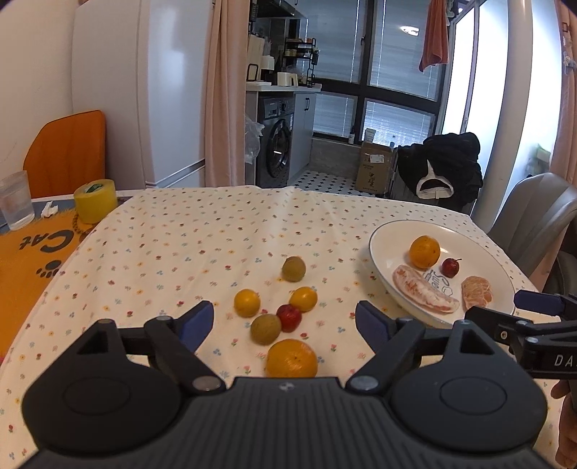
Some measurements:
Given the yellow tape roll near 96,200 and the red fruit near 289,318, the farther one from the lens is the yellow tape roll.
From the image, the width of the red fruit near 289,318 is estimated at 0.8 inches.
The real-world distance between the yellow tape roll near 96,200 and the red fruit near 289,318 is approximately 14.0 inches.
